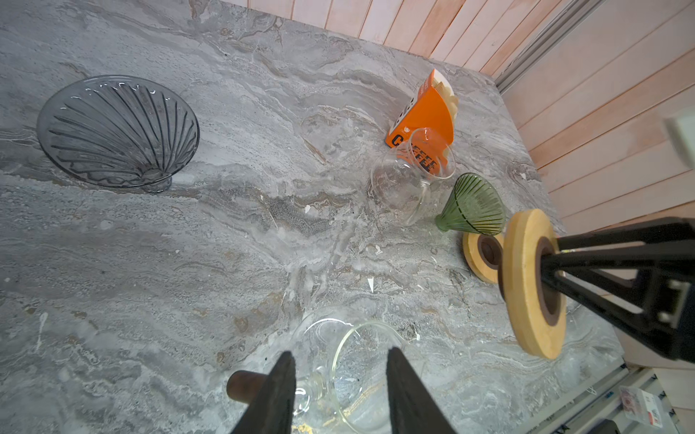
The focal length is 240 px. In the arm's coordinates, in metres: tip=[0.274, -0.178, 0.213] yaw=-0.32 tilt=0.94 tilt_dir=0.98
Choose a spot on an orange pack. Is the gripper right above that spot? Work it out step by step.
Orange pack: at (424, 109)
Where the gripper would land: (273, 351)
Gap right in the image ~ 0.182 m
Gap up in the image ~ 0.311 m
Image right, in the arm's axes = (cos(yaw), sin(yaw)) = (cos(-0.32), sin(-0.32)) = (0.949, -0.315)
Image up, in the arm's axes = (-sin(yaw), cos(yaw)) = (0.315, 0.949)
Move = gap right * image right + gap up * image up = 0.182 * (0.949, -0.315) + 0.311 * (0.315, 0.949) = (0.271, 0.238) m
Target = tip + move = (0.274, -0.178) + (0.271, 0.238) = (0.545, 0.060) m
Length of the move = sqrt(0.271**2 + 0.238**2) = 0.361 m
Lined up (within 0.02 m)? 0.361 >= 0.02, so no
